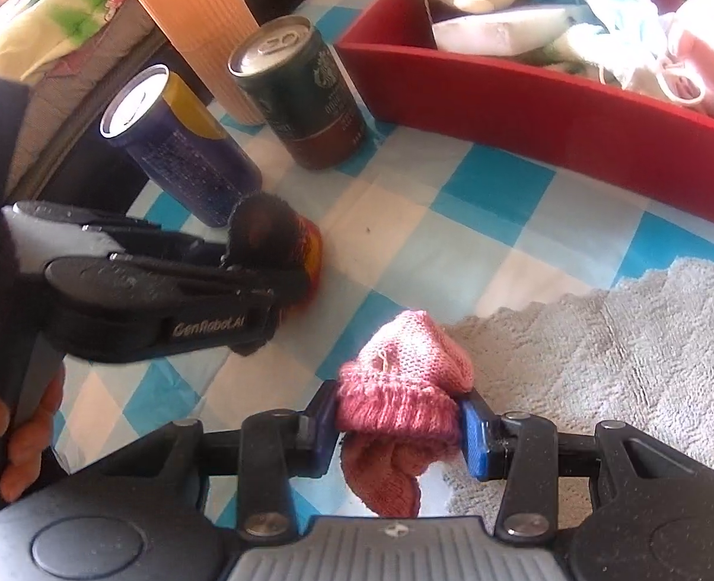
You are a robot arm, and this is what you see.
**Question:** Compute the depth of the surface at (352, 473) in camera coordinates. Reply in plain English.
**Answer:** From the lens, the surface at (352, 473) is about 12.2 cm away.

**Question:** Of the two, the surface at (550, 227) and the surface at (617, 360), which is closest to the camera? Reply in plain English.
**Answer:** In the comparison between the surface at (550, 227) and the surface at (617, 360), the closer to the camera is the surface at (617, 360).

**Question:** If you stretched a string from the surface at (445, 491) straight to the grey scalloped cloth @ (659, 365), how long would it be? Reply in plain English.
**Answer:** In the real scene, the surface at (445, 491) and the grey scalloped cloth @ (659, 365) are separated by 11.6 cm, point to point.

**Question:** Work out whether the surface at (343, 143) or the striped knit @ (274, 235) is the more distant one. Reply in plain English.
**Answer:** In terms of distance to the camera, between the surface at (343, 143) and the striped knit @ (274, 235) the larger belongs to the surface at (343, 143).

**Question:** Between the surface at (420, 482) and the striped knit @ (274, 235), what's the distance? Reply in plain English.
**Answer:** The surface at (420, 482) and the striped knit @ (274, 235) sit about 13.3 cm from each other.

**Question:** Between the surface at (425, 504) and the surface at (617, 360), how far is it? Reply in plain English.
**Answer:** A string stretched from the surface at (617, 360) to the surface at (425, 504) would measure 11.1 cm.

**Question:** What's the distance from my viewpoint to the grey scalloped cloth @ (659, 365)? Reply in plain English.
**Answer:** The grey scalloped cloth @ (659, 365) appears at a camera distance of 16.6 cm.

